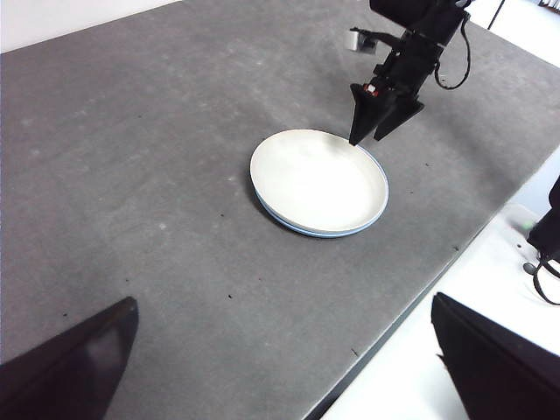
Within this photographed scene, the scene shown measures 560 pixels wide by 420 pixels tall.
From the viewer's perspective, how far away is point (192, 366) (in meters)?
0.427

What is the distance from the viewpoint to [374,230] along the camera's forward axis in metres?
0.565

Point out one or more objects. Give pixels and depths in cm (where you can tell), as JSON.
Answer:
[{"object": "black fixture", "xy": [549, 229]}, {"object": "white plate", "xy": [319, 179], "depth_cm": 59.6}]

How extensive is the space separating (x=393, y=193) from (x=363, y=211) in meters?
0.080

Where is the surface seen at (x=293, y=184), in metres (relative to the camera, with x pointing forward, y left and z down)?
(0.584, -0.010, -0.039)

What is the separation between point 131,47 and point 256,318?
23.22 inches

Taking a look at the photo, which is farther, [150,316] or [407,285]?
[407,285]

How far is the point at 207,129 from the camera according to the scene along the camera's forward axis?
0.651 meters

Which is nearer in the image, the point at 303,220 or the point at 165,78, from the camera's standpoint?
the point at 303,220

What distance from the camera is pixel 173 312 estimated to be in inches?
18.07

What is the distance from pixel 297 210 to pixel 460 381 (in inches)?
17.86

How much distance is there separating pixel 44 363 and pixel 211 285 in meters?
0.407

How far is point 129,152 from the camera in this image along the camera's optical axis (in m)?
0.601

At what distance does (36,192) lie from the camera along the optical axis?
1.768 feet

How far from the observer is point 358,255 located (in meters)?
0.536

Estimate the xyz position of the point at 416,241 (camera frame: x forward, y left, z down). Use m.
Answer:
(0.560, -0.182, 0.045)

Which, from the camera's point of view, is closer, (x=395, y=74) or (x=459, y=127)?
(x=395, y=74)

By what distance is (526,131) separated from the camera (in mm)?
740
